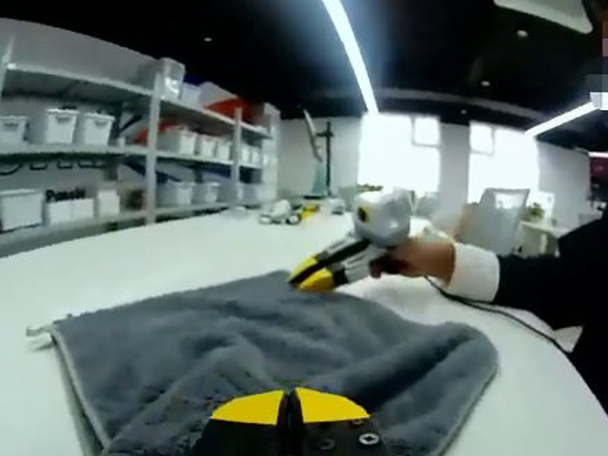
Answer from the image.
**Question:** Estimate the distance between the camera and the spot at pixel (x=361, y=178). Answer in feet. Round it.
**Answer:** 21

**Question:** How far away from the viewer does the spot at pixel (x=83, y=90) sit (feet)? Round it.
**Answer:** 6

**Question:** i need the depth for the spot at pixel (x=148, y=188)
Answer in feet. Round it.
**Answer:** 8

